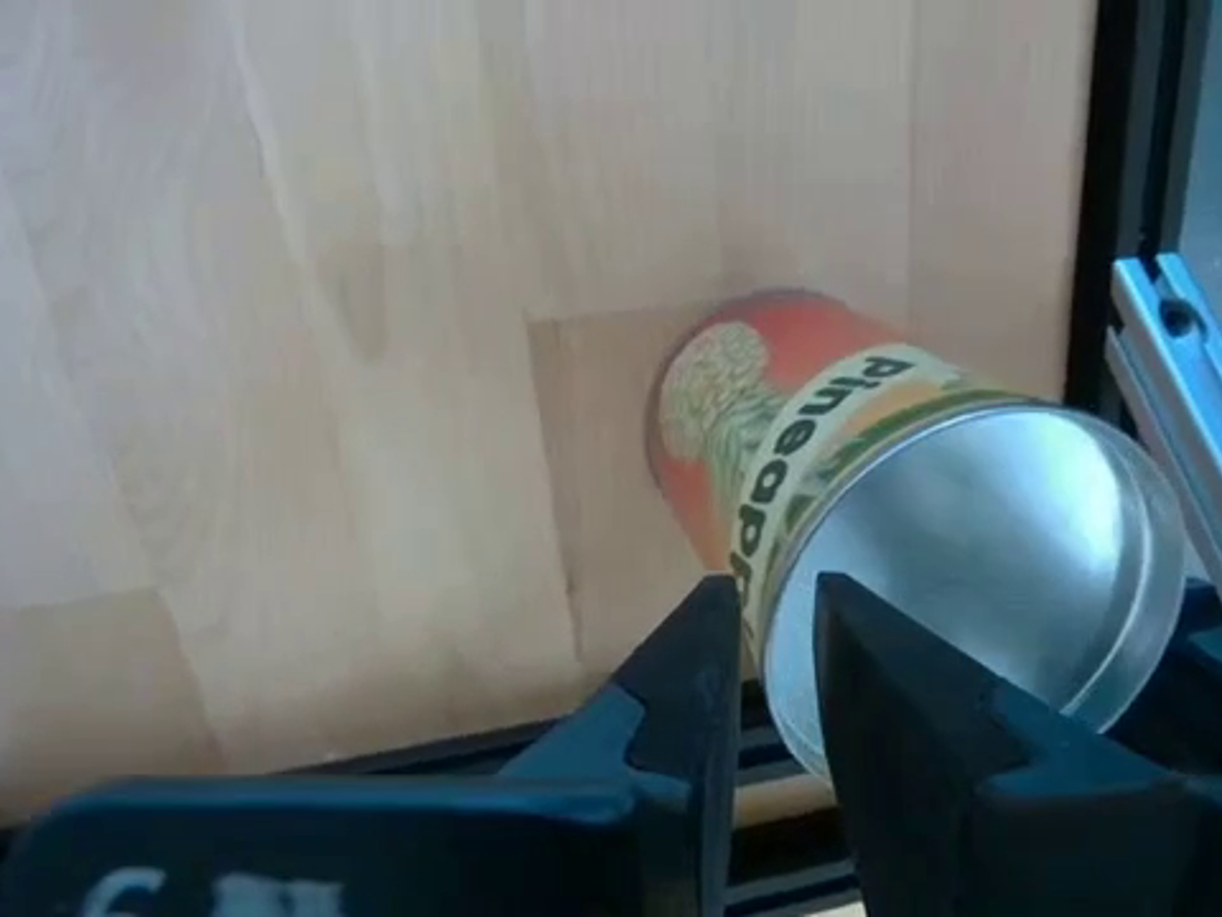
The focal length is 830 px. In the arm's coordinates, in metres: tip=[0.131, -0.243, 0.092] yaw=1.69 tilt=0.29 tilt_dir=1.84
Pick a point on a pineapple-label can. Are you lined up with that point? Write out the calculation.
Pineapple-label can: at (938, 551)
Spot straight below the gripper: (722, 558)
Offset right in the image ≈ 0.033 m
Offset up in the image ≈ 0.000 m
Image right, in the arm's axes = (cos(yaw), sin(yaw)) = (cos(1.69), sin(1.69)) = (-0.119, 0.993)
Image up, in the arm's axes = (-sin(yaw), cos(yaw)) = (-0.993, -0.119)
Move = offset right · image right + offset up · image up = 0.033 · (-0.119, 0.993) + 0.000 · (-0.993, -0.119) = (-0.004, 0.033) m
New position = tip + move = (0.131, -0.243) + (-0.004, 0.033) = (0.127, -0.210) m
Distance to move = √((-0.004)² + 0.033²) = 0.033 m
Lined up (within 0.02 m)? 0.033 ≥ 0.02, so no
